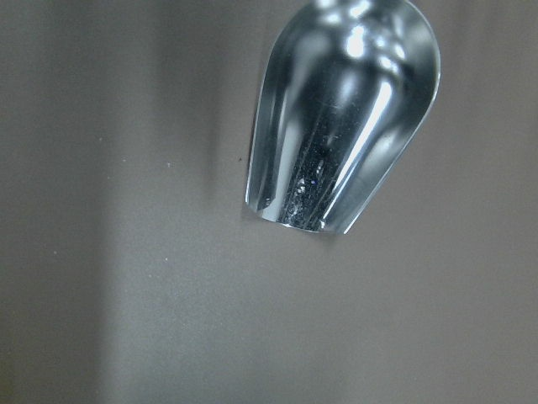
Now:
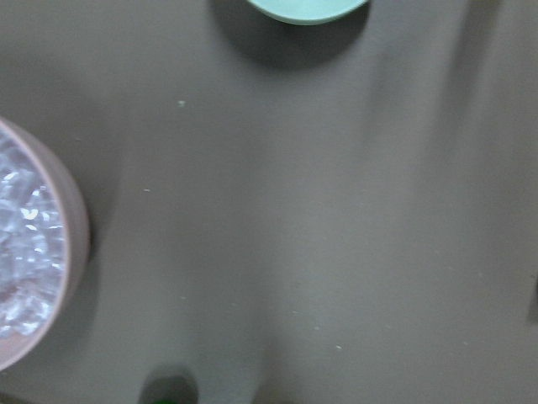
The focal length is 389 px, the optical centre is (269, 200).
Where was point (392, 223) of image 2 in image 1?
[23, 104]
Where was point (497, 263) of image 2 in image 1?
[188, 146]
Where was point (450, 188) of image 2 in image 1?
[97, 43]
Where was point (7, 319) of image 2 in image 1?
out of view
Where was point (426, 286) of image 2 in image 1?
[97, 190]
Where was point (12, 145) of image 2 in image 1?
out of view
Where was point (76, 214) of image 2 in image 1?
out of view
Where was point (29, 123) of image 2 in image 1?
out of view
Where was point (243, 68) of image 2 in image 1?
out of view
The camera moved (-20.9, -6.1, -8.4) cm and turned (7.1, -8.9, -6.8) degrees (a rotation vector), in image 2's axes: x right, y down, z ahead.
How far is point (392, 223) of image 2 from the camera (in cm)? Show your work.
In image 1: (23, 104)
Lens distortion: small
Corrected for the turn = (23, 104) rotated by (-7.1, 8.9, 6.8) degrees = (114, 137)
Shift in x = 114 − 392 = -278 px
Pixels from centre = 114 − 269 = -155 px
Depth = (focal length × move right − pixels from centre × move ahead) ÷ shift = (389 × (-20.9) − (-155) × (-8.4)) ÷ (-278) = (-8130.1 − 1302) ÷ (-278) = -9432.1 ÷ (-278) = 33.9 cm
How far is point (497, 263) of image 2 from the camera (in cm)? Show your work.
In image 1: (188, 146)
Lens distortion: small
Corrected for the turn = (188, 146) rotated by (-7.1, 8.9, 6.8) degrees = (254, 190)
Shift in x = 254 − 497 = -243 px
Pixels from centre = 254 − 269 = -15 px
Depth = (focal length × move right − pixels from centre × move ahead) ÷ shift = (389 × (-20.9) − (-15) × (-8.4)) ÷ (-243) = (-8130.1 − 126) ÷ (-243) = -8256.1 ÷ (-243) = 34.0 cm
